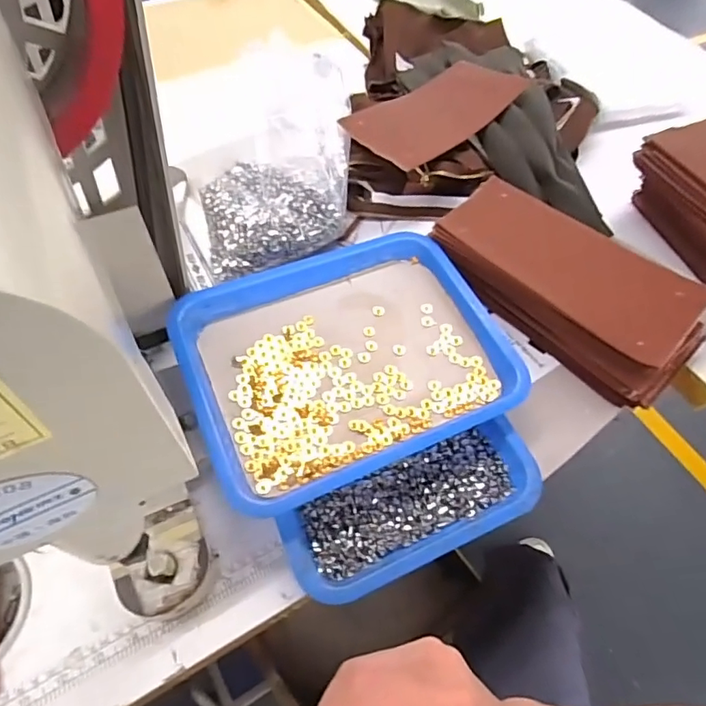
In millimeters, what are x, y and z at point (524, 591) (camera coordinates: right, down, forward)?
(209, 292, 630)

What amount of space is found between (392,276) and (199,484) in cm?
27.7

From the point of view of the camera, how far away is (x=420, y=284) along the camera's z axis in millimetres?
535

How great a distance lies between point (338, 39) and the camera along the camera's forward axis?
84.0 centimetres

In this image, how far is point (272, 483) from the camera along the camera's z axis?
0.420 m

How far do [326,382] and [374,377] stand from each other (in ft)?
0.148

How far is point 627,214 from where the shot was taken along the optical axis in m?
0.641

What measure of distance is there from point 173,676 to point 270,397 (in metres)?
0.222

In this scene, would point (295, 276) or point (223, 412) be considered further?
point (295, 276)

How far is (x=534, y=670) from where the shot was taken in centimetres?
56.2

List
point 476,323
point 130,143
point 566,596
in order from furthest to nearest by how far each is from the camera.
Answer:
point 566,596 > point 476,323 > point 130,143

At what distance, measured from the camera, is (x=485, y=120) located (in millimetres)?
638

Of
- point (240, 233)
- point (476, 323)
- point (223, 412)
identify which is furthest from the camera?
point (240, 233)

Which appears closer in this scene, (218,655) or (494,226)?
(218,655)

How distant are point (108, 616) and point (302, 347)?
266 mm

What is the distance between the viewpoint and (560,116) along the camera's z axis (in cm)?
67.3

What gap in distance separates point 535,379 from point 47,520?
0.448 metres

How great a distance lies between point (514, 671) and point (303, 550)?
336 millimetres

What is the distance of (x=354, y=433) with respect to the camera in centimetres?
44.9

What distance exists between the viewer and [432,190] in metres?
0.611

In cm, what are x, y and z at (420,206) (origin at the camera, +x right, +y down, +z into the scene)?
(8.1, -17.7, 62.4)

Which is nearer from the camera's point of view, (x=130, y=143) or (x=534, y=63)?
(x=130, y=143)

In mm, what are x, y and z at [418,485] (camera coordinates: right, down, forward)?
(57, 116, 452)
